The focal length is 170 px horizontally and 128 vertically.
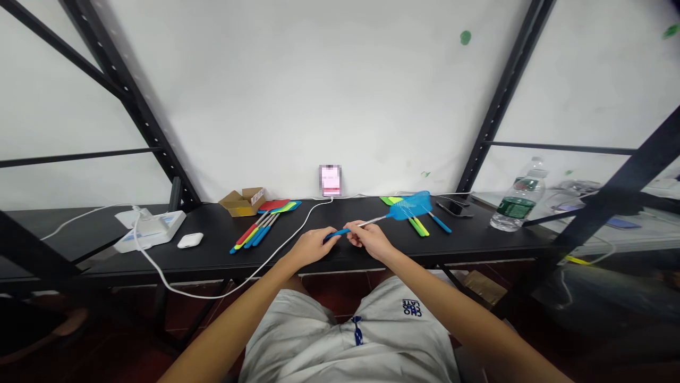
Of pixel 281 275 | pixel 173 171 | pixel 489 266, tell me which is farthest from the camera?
pixel 489 266

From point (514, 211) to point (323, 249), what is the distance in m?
0.518

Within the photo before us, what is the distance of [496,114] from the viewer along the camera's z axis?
595mm

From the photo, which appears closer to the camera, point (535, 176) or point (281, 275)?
point (281, 275)

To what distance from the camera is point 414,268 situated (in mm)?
317

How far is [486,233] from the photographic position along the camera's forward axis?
509mm

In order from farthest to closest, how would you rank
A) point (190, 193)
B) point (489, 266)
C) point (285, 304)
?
point (489, 266) > point (190, 193) > point (285, 304)

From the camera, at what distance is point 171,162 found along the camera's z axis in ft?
1.992

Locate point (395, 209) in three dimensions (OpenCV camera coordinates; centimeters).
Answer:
(12.5, 5.5, 40.5)

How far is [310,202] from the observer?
73.5cm

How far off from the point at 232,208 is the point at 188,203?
0.905 feet

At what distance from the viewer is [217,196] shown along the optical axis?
28.89 inches

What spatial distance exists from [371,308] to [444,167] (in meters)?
0.703

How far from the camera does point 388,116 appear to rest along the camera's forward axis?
61.6 centimetres

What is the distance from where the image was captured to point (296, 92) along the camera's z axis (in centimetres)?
57.6

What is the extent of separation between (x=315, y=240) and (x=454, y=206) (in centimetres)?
79.8

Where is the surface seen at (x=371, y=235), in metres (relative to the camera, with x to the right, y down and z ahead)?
(0.062, 0.124, 0.367)

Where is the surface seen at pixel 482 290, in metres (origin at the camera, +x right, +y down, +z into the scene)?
(0.734, 0.683, 0.894)

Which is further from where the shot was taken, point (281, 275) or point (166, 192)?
point (166, 192)

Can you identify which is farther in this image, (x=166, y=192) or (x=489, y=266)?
(x=489, y=266)

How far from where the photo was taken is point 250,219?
595 millimetres

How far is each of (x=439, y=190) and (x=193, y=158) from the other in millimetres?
1036

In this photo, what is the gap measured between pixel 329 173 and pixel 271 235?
36.7cm
